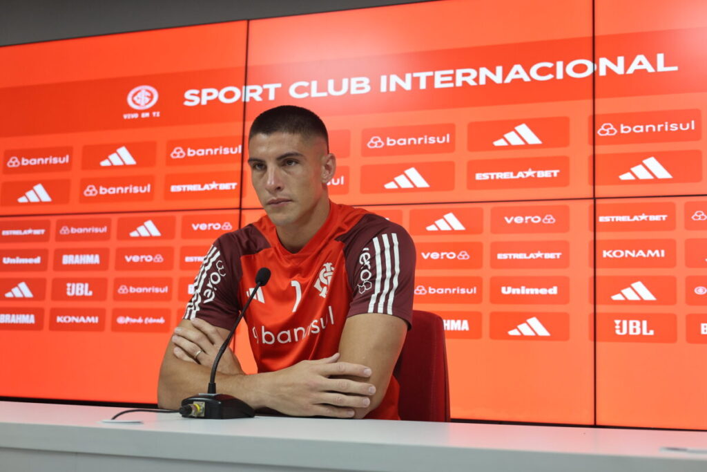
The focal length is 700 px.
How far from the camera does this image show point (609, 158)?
2.93 m

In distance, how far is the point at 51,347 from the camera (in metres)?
3.57

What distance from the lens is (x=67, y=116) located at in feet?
12.2

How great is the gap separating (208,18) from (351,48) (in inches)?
31.6

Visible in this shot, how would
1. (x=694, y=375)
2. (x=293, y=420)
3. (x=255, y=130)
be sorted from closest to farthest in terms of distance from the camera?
(x=293, y=420)
(x=255, y=130)
(x=694, y=375)

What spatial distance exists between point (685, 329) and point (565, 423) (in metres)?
0.61

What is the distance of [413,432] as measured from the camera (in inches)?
35.1

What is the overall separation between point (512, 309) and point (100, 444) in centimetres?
236

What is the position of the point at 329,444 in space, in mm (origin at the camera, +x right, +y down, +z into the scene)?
(-26, 225, 759)

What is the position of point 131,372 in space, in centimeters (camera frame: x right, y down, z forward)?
(-108, 66, 342)

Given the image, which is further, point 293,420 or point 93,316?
point 93,316

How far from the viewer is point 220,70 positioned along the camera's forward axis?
11.5 ft

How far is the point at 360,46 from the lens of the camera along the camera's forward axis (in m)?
3.36

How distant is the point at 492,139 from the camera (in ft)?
10.1

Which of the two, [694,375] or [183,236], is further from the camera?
[183,236]

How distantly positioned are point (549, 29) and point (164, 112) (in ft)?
6.25

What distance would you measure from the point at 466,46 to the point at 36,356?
2627 millimetres

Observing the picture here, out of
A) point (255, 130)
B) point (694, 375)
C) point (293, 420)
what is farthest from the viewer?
point (694, 375)

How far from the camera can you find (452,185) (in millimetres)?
3109

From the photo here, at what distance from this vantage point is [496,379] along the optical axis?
2.98 m

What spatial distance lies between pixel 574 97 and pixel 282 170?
69.7 inches

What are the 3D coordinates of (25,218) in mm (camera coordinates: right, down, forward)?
(-1731, -95, 3699)
